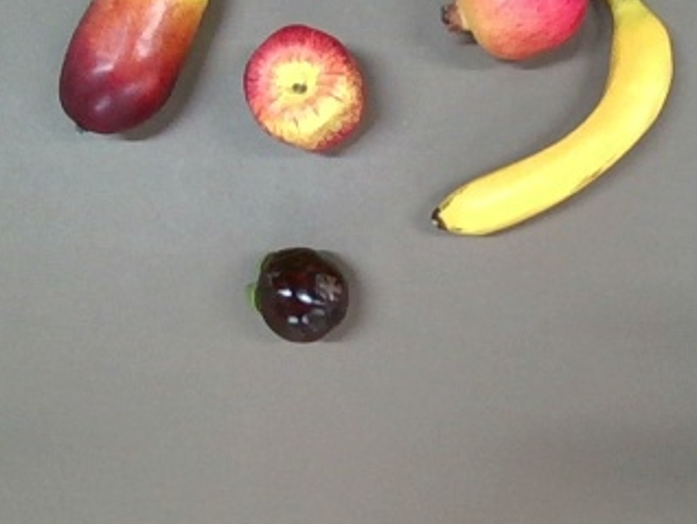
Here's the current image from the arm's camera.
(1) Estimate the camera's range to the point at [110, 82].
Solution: I'd estimate 54.8 centimeters.
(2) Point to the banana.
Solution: [590, 128]
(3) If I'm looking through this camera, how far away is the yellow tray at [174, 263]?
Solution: I can't answer that: there isn't a yellow tray in the photo.
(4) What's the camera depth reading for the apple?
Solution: Somewhere near 51.8 centimeters.
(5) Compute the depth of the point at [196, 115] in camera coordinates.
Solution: It's 59.4 centimeters away.
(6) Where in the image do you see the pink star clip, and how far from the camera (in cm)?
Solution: No pink star clip in view, so I can't say.
